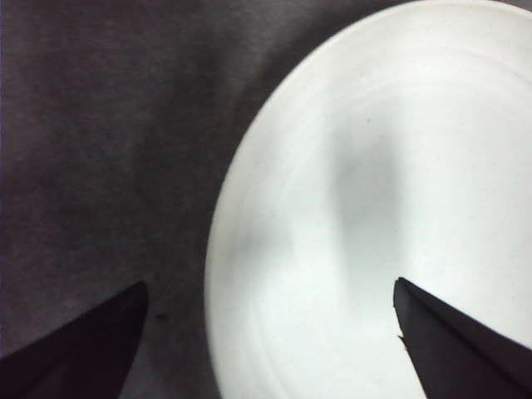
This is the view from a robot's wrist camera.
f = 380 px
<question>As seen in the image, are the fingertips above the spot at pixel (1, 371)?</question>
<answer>yes</answer>
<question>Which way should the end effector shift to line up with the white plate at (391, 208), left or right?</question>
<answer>right</answer>
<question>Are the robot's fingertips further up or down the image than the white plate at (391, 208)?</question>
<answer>down</answer>
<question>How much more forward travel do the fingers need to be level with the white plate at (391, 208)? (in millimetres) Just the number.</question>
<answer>38</answer>
